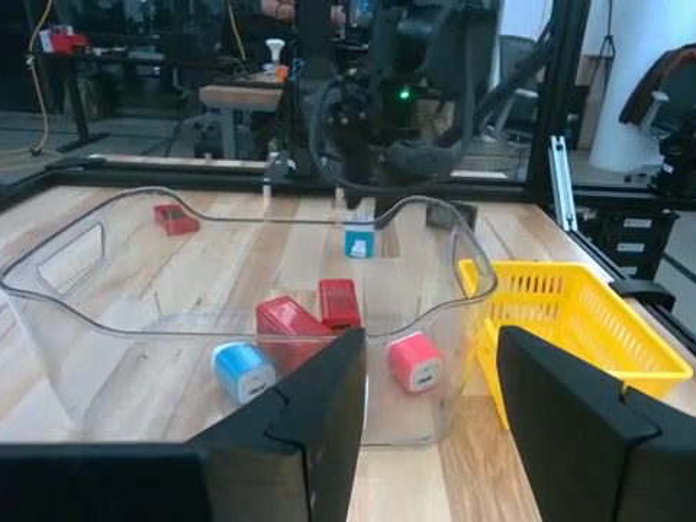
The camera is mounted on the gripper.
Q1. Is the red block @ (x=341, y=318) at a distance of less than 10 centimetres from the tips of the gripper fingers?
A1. no

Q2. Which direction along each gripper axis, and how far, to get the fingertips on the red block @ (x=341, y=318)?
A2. left: 4.8 centimetres, down: 9.1 centimetres, forward: 20.1 centimetres

